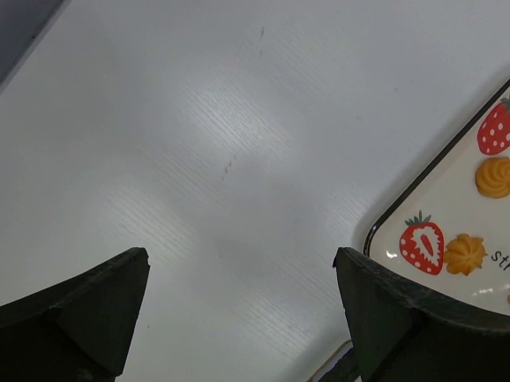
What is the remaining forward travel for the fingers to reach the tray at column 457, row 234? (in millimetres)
125 millimeters
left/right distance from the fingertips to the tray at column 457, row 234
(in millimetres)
214 millimeters right
